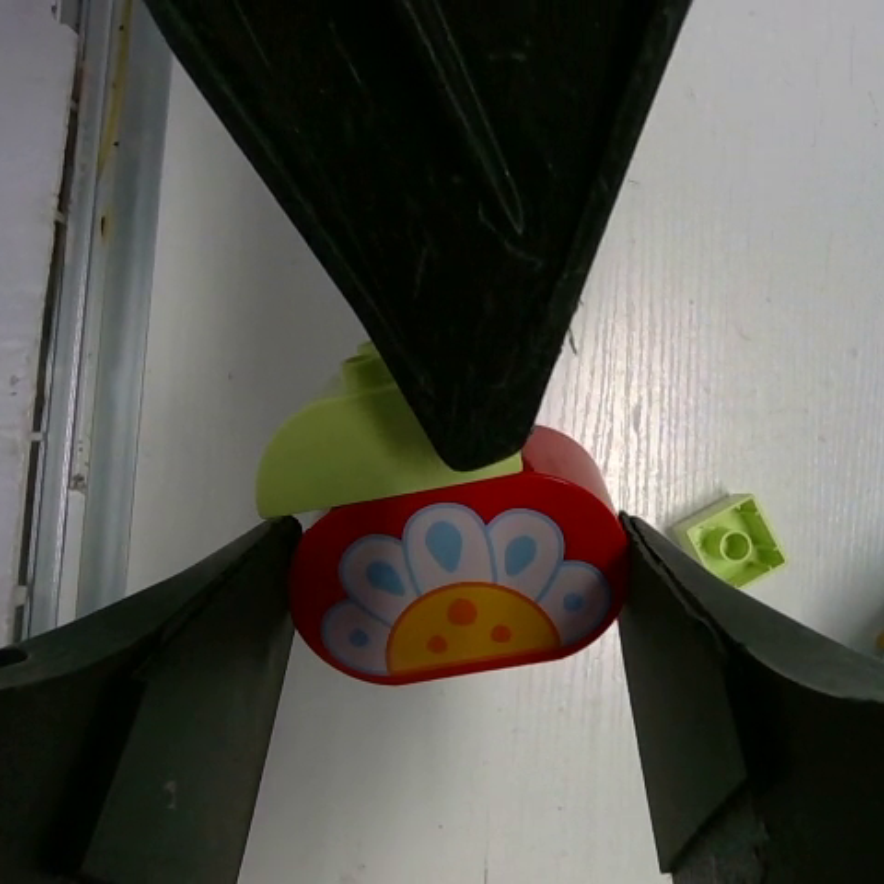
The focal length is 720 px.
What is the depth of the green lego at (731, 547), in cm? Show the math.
Actual size ≈ 3.5 cm
Opposite edges: (708, 506), (750, 582)
Size in pixels = √((750 − 708)² + (582 − 506)²) = 87 px
Distance = focal length × actual size / size in pixels = 720 × 3.5 / 87 = 29.0 cm
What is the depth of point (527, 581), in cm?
13.1
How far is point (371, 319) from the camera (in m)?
0.098
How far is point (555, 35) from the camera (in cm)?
8.0
